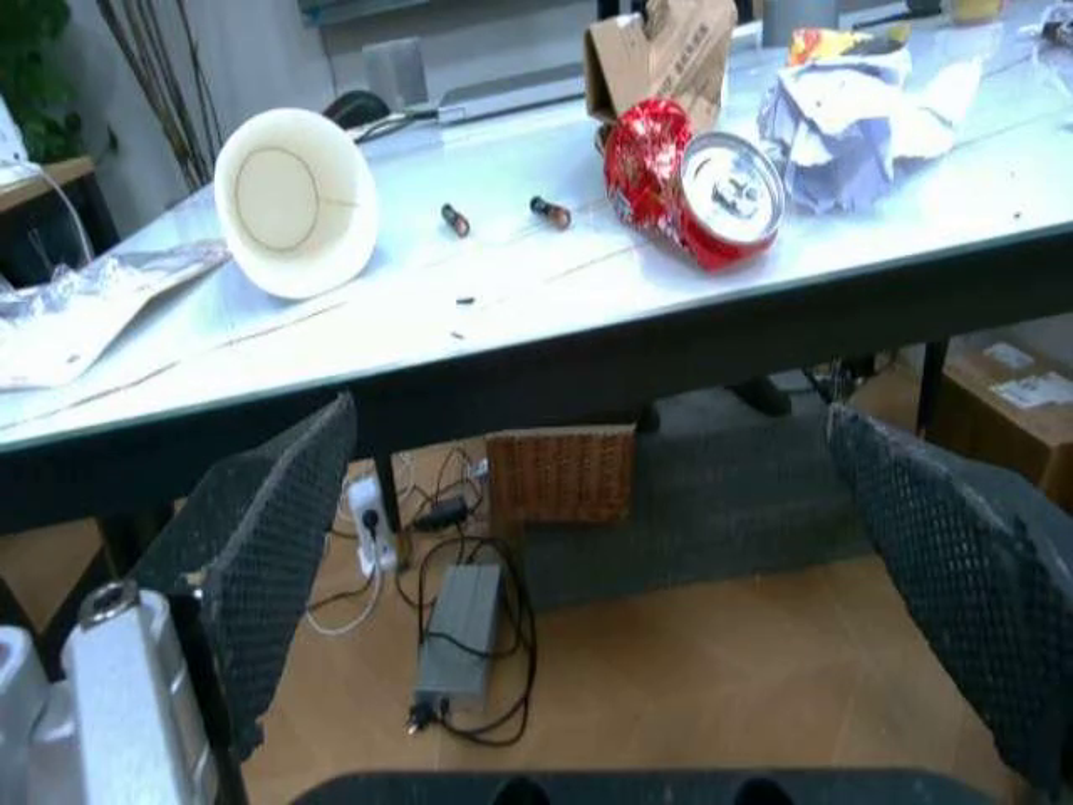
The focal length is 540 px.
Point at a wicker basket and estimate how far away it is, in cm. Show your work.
Location: (554, 473)
Opposite edges: (490, 474), (632, 474)
Apparent size = 632 - 490 = 142 px
Physical size ~ 29.0 cm
Depth = focal length * physical size / apparent size = 540 * 29.0 / 142 = 110.3 cm
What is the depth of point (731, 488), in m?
1.170
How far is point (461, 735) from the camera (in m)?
0.991
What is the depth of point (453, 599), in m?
1.150
